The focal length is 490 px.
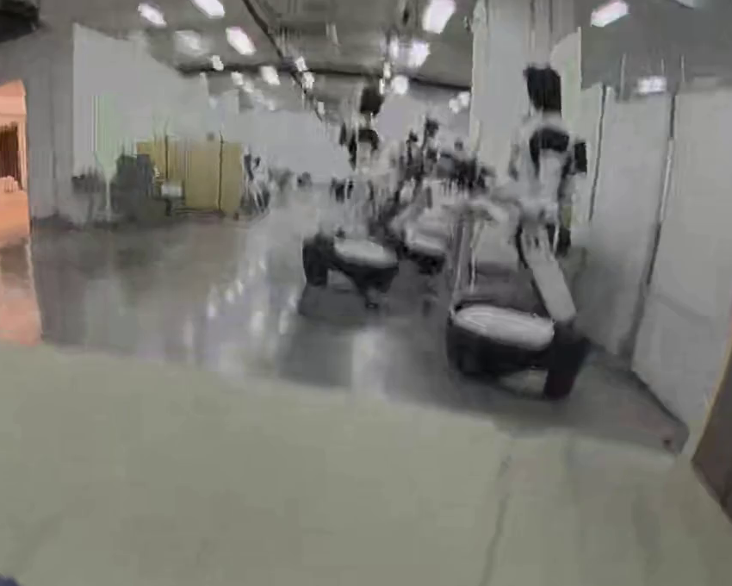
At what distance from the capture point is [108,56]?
6371mm

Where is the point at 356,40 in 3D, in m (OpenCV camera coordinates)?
(0.102, -4.171, 7.661)

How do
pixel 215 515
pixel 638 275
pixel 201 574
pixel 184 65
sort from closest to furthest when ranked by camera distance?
pixel 201 574 → pixel 215 515 → pixel 638 275 → pixel 184 65

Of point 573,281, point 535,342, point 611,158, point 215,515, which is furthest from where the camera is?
point 573,281

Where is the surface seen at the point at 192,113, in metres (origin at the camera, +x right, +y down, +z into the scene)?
(-2.530, -2.982, 7.288)

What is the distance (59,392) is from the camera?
0.73m

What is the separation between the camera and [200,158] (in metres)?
7.27

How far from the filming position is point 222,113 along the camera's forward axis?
7336 mm

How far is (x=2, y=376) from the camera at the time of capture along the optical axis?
2.482 ft

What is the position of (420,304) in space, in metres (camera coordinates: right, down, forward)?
(0.417, 0.078, 3.781)

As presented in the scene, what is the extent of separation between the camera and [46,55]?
556.3 cm

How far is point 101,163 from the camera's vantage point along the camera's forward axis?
6407 millimetres

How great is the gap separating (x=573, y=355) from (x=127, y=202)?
6019 millimetres

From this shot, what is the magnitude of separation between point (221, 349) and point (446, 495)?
75.44 inches

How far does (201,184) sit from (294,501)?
7.46 m

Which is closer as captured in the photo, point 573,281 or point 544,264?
point 544,264

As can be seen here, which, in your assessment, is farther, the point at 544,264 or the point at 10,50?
the point at 10,50

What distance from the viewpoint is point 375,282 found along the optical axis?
3711 millimetres

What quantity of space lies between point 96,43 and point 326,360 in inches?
258.12

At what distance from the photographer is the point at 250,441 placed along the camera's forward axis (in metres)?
0.69

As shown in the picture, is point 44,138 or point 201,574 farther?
point 44,138

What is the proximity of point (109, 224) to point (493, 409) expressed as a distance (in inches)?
238.31

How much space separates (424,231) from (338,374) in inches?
115.90
